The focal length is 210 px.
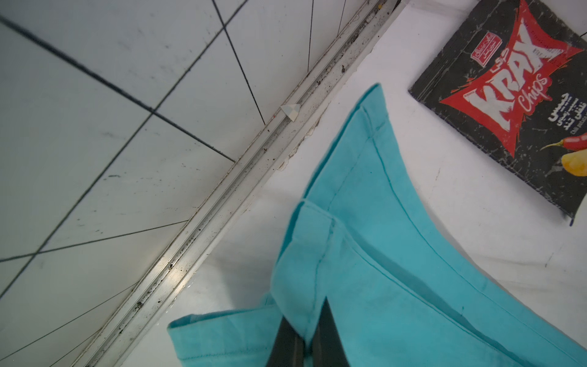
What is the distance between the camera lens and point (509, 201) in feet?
0.663

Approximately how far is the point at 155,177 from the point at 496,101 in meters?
0.303

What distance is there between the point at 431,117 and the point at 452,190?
0.230 feet

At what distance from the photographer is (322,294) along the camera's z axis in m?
0.088

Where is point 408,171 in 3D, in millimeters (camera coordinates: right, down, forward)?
(104, -11, 198)

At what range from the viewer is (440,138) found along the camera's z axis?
204 millimetres

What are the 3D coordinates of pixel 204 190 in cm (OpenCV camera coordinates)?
(-10.0, 0.7, 21.4)

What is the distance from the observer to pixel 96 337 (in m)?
0.220

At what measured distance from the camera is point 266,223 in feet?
0.632

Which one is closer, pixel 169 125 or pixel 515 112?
pixel 169 125

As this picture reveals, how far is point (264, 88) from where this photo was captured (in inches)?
7.34

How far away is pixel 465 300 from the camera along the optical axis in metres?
0.181

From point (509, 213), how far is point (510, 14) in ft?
0.606

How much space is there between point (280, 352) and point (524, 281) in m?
0.264

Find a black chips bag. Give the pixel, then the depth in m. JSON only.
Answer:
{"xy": [520, 95], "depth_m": 0.201}

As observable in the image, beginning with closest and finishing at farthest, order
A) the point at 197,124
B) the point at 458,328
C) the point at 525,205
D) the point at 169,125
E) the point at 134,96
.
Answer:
the point at 134,96 < the point at 169,125 < the point at 197,124 < the point at 458,328 < the point at 525,205

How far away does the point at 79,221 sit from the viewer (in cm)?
11.2

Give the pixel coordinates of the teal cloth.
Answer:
(349, 254)

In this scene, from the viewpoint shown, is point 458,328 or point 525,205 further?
point 525,205
